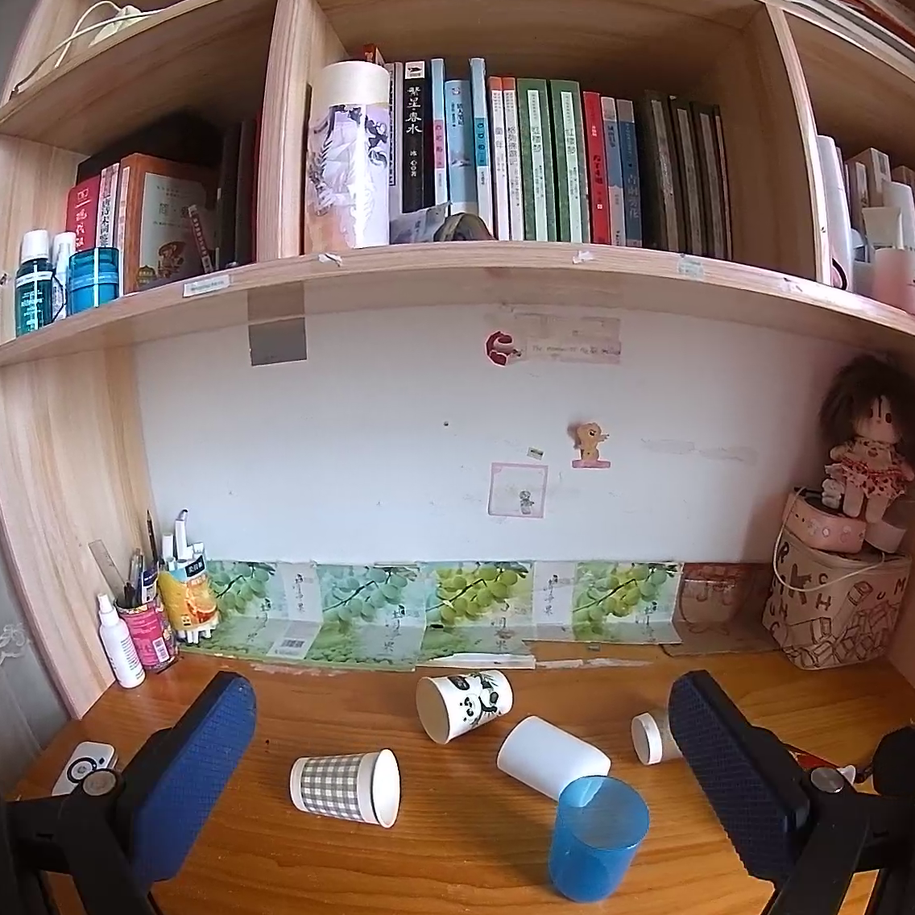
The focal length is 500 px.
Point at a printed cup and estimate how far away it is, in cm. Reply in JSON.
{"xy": [453, 705], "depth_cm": 46.6}
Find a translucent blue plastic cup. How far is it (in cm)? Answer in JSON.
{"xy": [601, 821], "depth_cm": 28.4}
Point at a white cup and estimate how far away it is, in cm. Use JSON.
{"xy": [543, 755], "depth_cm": 40.6}
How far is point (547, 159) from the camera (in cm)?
35.3
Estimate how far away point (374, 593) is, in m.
0.697
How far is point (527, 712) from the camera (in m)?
0.533
